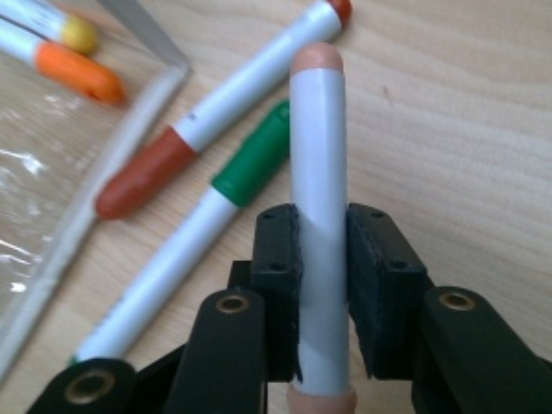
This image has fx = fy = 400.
Question: For this image, determine the depth of the point at x=379, y=409. Measure in m. Reply in plain English.
Answer: The estimated depth of the point at x=379, y=409 from the camera is 0.134 metres.

Question: Is the point at x=333, y=104 more than 0.2 metres from where the picture was taken?
Answer: No

Question: Measured from the camera, is the point at x=353, y=348 farther than the point at x=407, y=300?
Answer: Yes

Question: What's the range from the camera to the point at x=239, y=43 in m? Reply in plain English.
Answer: The z-distance from the camera to the point at x=239, y=43 is 0.182 metres.

Question: The point at x=368, y=34 or the point at x=469, y=315: which one is farther away from the camera? Reply in plain English.
Answer: Comparing the point at x=469, y=315 and the point at x=368, y=34, the more distant object is the point at x=368, y=34.

Question: If I drew a straight line from the point at x=379, y=409 to the point at x=407, y=300, how long would it be in m? Reply in plain English.
Answer: The straight-line distance between the point at x=379, y=409 and the point at x=407, y=300 is 0.079 metres.

